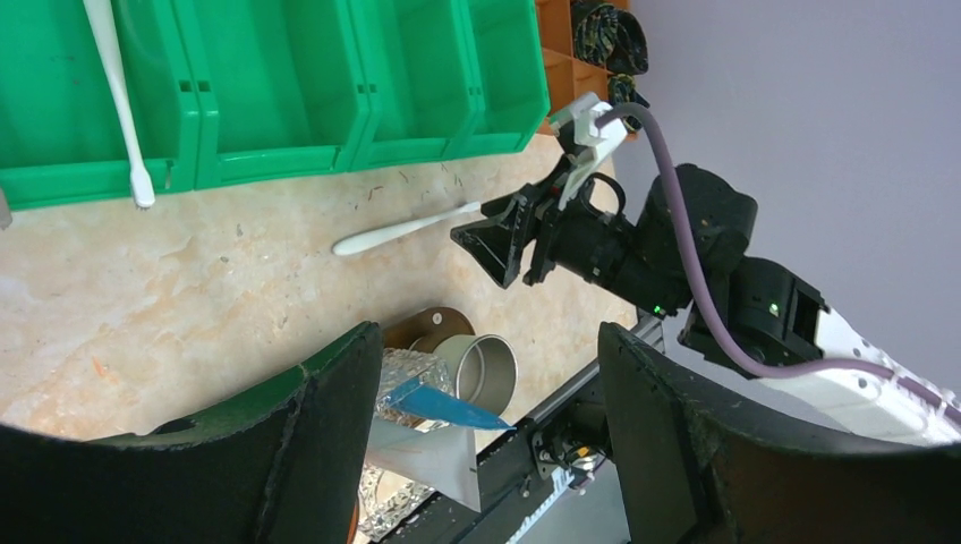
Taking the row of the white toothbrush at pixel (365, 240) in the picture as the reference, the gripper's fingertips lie below it.
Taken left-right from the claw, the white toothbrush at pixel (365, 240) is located 11.6 cm left.
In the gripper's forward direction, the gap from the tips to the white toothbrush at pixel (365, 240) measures 23.8 cm.
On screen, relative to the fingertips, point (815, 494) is lower.
